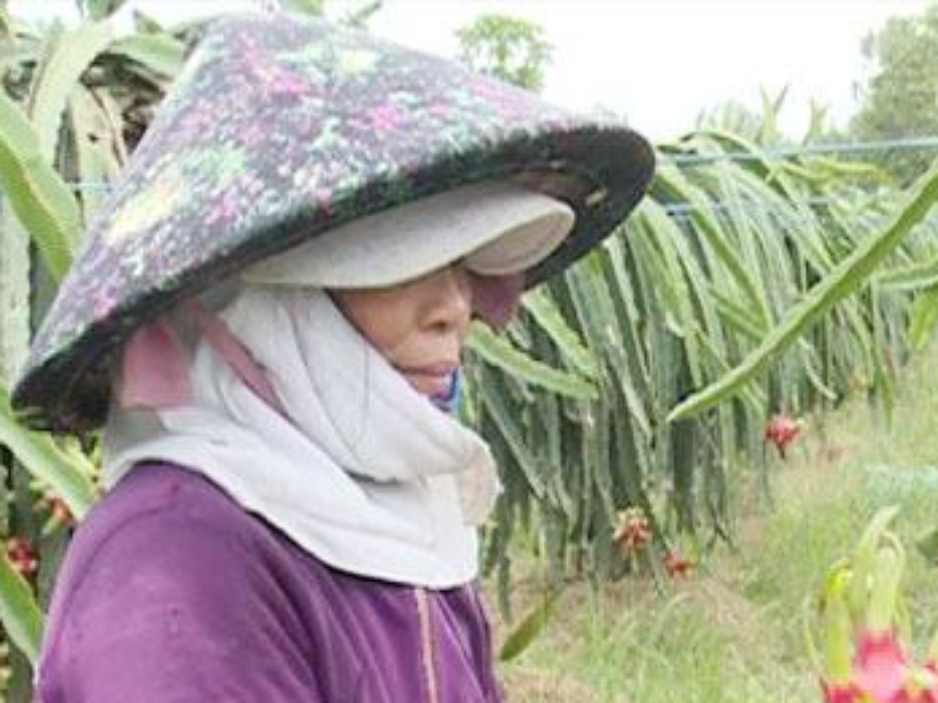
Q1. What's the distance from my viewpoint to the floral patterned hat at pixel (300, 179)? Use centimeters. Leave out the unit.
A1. 188.8

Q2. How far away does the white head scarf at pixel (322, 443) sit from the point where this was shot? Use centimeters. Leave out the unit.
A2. 195.7

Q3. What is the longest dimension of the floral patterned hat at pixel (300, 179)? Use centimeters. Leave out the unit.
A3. 36.7

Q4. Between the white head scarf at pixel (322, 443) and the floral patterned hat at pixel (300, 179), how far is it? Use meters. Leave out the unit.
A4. 0.163

